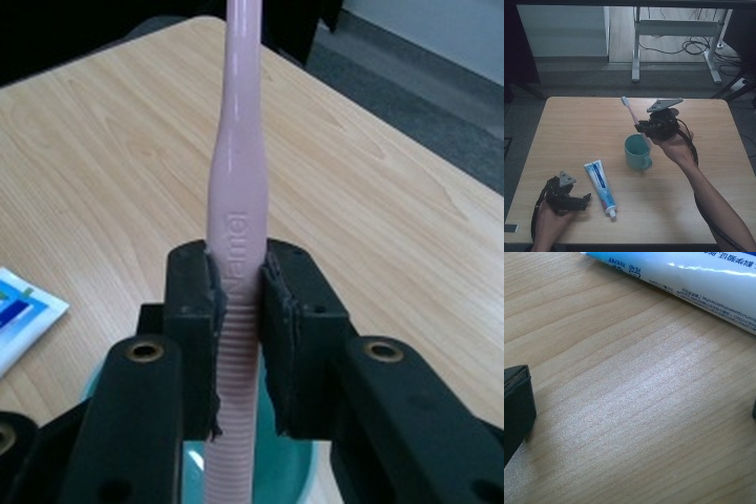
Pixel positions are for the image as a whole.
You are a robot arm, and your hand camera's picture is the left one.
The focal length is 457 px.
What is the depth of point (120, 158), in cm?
39.1
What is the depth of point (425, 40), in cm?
141.9
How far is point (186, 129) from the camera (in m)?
0.413
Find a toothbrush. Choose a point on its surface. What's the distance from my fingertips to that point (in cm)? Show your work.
Where the fingertips would meet: at (230, 286), depth ≈ 11.2 cm
Toothbrush: at (235, 211), depth ≈ 9.3 cm
Ahead = object depth - fingertip depth = 9.3 - 11.2 = -1.9 cm
Right of the fingertips ≈ 0.0 cm
Down from the fingertips ≈ -1.7 cm
Total distance = √(ahead² + right² + down²) = √((-1.9)² + 0.0² + (-1.7)²) = 2.5 cm
